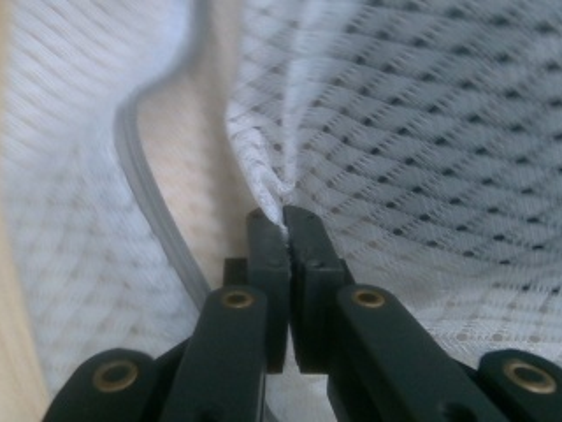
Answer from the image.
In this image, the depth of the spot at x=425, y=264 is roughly 120 mm.
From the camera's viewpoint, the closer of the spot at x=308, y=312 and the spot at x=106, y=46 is the spot at x=308, y=312.
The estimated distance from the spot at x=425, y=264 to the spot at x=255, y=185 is 57 mm.
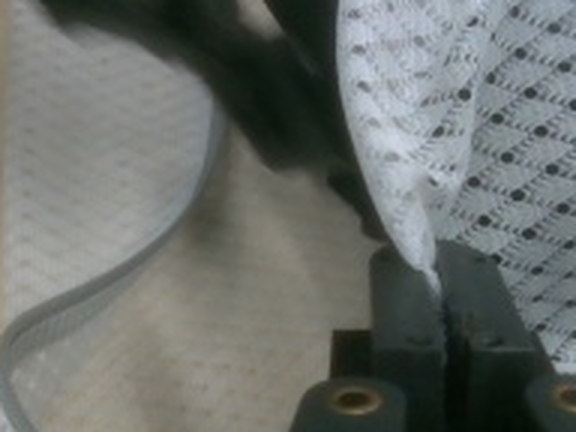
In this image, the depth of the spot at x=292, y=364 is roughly 178 mm.
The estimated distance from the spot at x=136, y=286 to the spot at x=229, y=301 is 26 mm.
